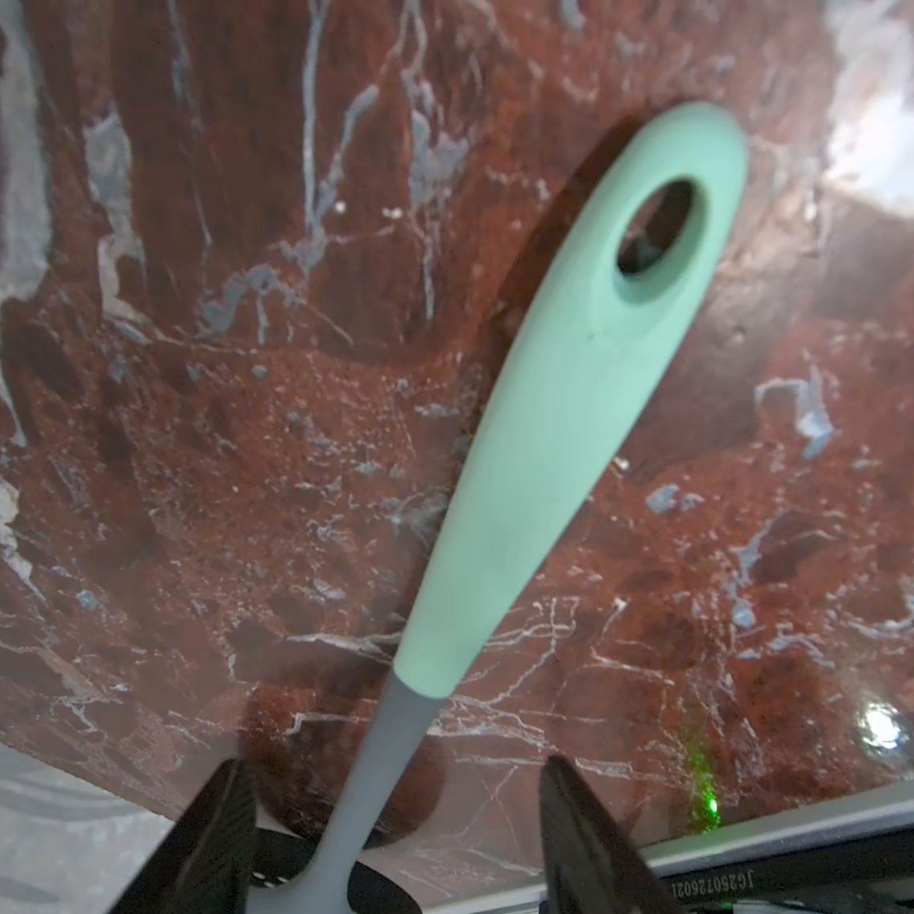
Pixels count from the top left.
To face the skimmer @ [552, 401] head-on, the arm should shift in its camera frame up.
Aligning the TCP with the skimmer @ [552, 401] requires a shift to the right.
